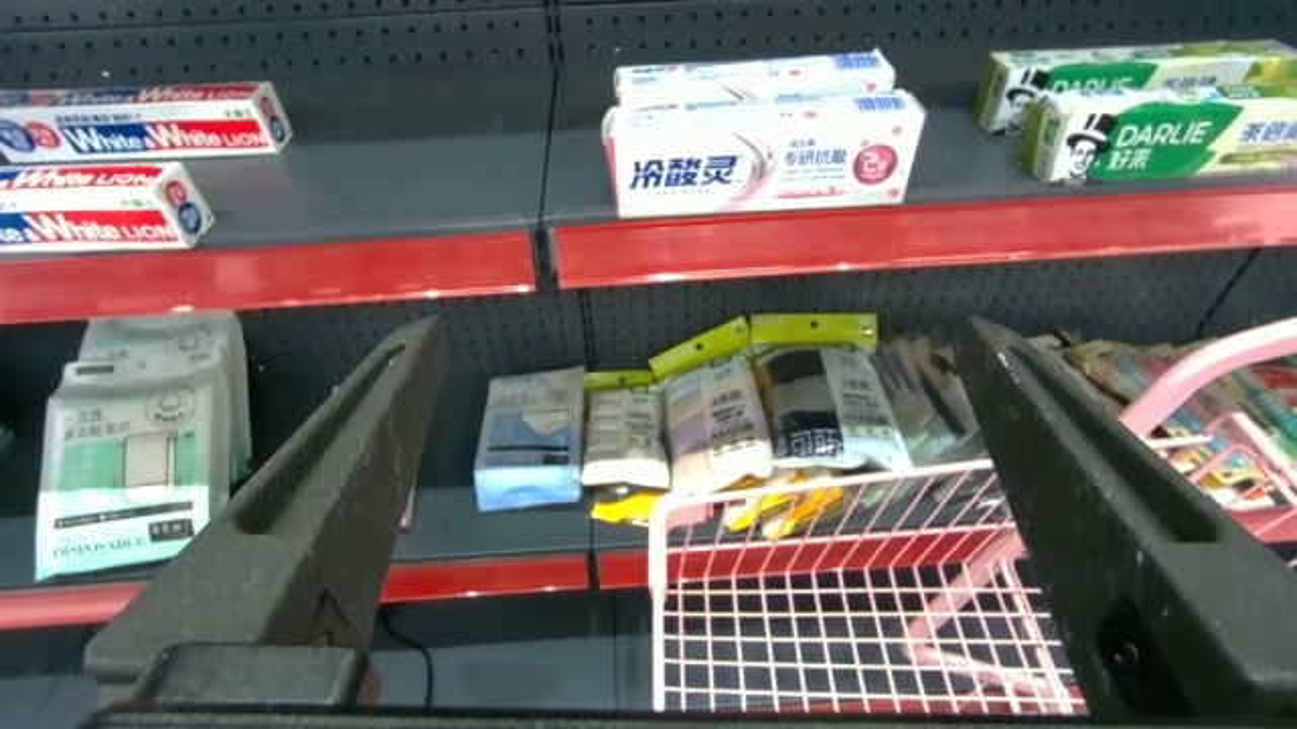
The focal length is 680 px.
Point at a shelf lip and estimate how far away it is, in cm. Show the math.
Location: (1218, 219)
Endpoints: (924, 206), (927, 266)
Size in pixels = √((927 − 924)² + (266 − 206)²) = 60 px
Physical size ≈ 4.0 cm
Distance = focal length × physical size / size in pixels = 680 × 4.0 / 60 = 45.3 cm
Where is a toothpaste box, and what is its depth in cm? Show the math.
Location: (73, 205)
Endpoints: (105, 166), (107, 249)
Size in pixels = √((107 − 105)² + (249 − 166)²) = 83 px
Physical size ≈ 5.1 cm
Distance = focal length × physical size / size in pixels = 680 × 5.1 / 83 = 41.8 cm
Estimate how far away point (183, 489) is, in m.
0.737
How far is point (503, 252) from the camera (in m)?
0.431
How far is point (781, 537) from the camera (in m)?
0.739
